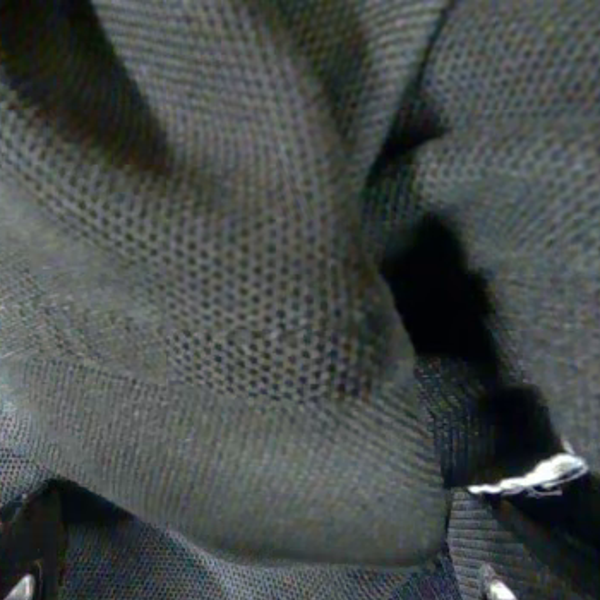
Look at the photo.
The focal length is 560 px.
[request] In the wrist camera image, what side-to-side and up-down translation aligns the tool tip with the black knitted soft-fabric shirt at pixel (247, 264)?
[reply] left by 0.2 cm / up by 4.9 cm
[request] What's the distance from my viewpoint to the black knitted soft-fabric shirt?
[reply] 6.3 cm
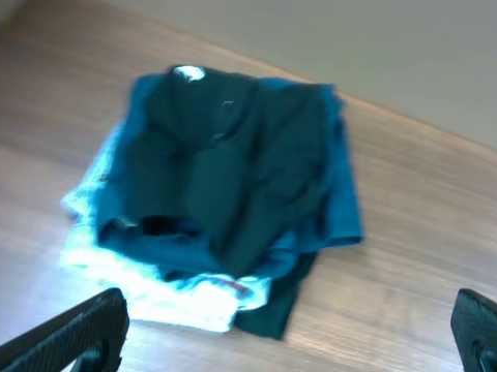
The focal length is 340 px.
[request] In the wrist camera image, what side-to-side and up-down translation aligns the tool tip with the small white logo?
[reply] left by 10.6 cm / up by 2.5 cm
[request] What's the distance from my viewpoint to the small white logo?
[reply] 35.3 cm
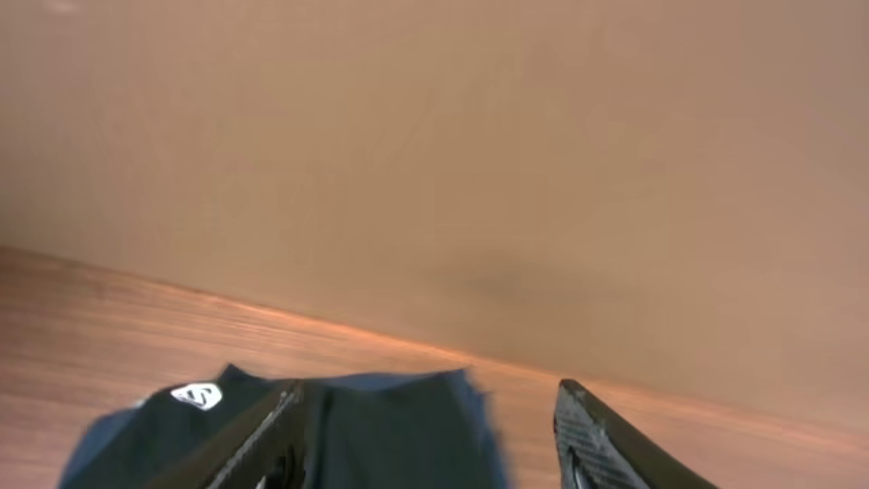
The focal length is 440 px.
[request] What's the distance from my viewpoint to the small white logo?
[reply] 28.7 cm
